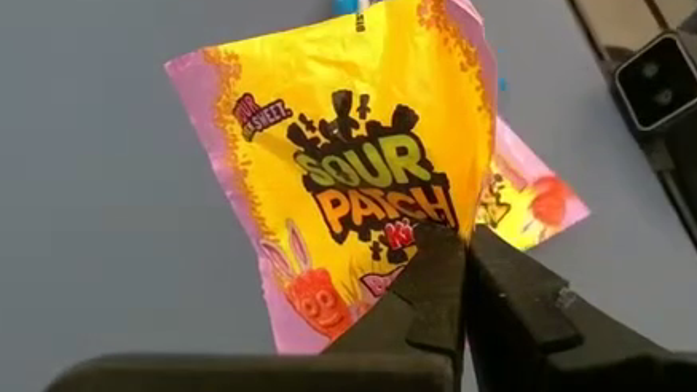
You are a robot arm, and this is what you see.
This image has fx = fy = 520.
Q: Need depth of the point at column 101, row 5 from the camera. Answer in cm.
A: 20.9 cm.
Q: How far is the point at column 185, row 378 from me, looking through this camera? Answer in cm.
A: 3.6 cm.
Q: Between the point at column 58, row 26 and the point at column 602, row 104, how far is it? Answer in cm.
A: 26.6 cm.
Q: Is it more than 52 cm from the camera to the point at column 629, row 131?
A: No.
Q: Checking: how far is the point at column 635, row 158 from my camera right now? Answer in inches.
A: 10.7 in.
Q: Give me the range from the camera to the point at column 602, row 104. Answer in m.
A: 0.282 m.
